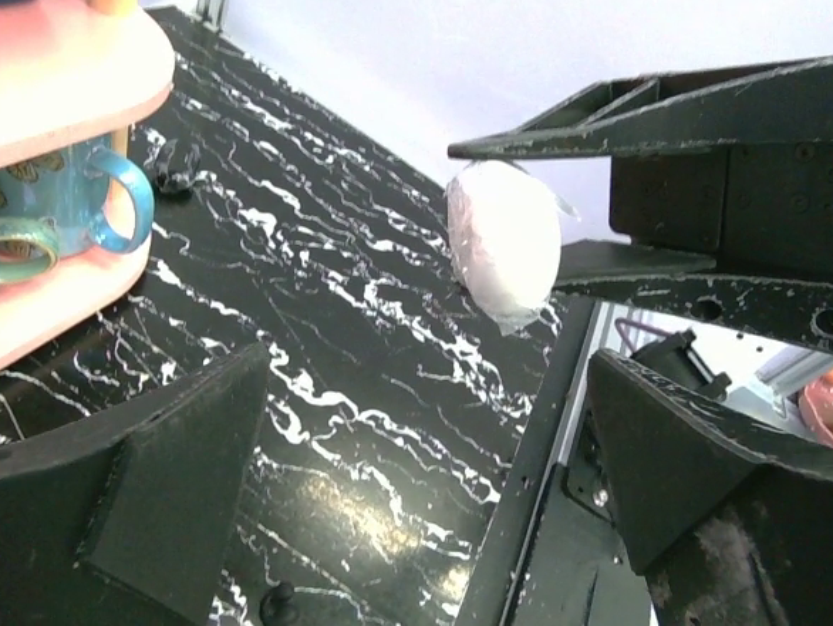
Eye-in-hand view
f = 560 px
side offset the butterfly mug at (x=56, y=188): 255 millimeters to the left
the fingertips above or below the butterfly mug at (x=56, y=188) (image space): below
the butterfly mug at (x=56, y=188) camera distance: 371 millimeters
